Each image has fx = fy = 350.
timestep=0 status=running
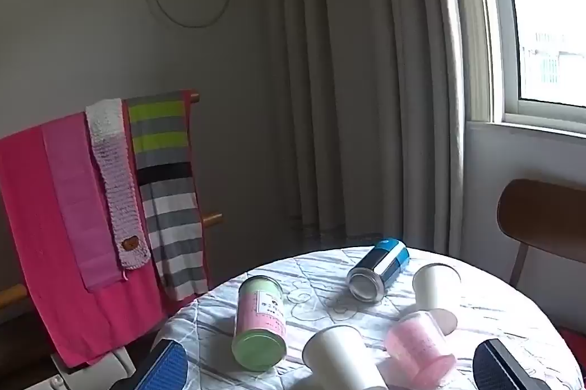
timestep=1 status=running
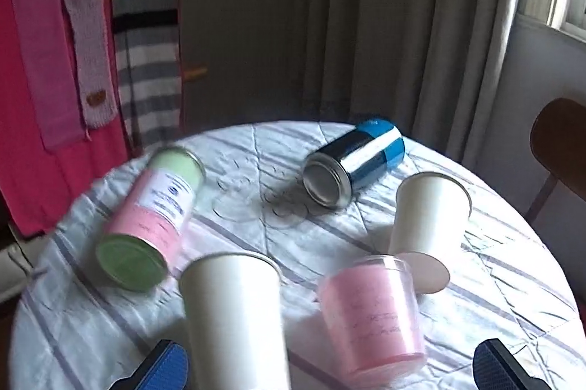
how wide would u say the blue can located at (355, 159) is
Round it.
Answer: Around 6 cm.
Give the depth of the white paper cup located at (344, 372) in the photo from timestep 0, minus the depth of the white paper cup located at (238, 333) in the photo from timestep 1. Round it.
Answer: 14 cm.
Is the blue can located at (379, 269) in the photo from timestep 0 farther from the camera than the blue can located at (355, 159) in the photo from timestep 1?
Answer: Yes.
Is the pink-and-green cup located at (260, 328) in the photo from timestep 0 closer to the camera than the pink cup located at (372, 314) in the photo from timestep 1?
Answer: No.
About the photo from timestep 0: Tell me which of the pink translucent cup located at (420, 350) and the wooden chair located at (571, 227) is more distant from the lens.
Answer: The wooden chair.
